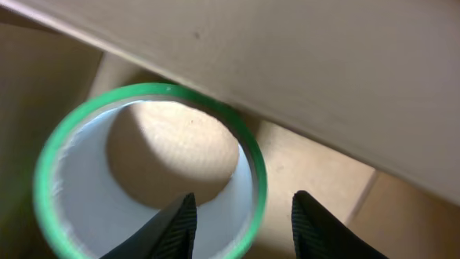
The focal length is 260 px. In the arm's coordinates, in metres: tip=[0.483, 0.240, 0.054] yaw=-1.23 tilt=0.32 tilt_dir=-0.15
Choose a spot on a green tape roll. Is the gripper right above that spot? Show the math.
Green tape roll: at (63, 200)
Where the gripper would land: (228, 159)
Offset right in the image ≈ -0.069 m
Offset up in the image ≈ 0.000 m
Image right, in the arm's axes = (cos(yaw), sin(yaw)) = (cos(-1.23), sin(-1.23)) = (0.334, -0.942)
Image up, in the arm's axes = (-sin(yaw), cos(yaw)) = (0.942, 0.334)
Move = offset right · image right + offset up · image up = -0.069 · (0.334, -0.942) + 0.000 · (0.942, 0.334) = (-0.023, 0.065) m
Goal = tip + move = (0.483, 0.240) + (-0.023, 0.065) = (0.460, 0.305) m
Length of the move = √((-0.023)² + 0.065²) = 0.069 m
Lined up (within 0.02 m)? 0.069 ≥ 0.02, so no
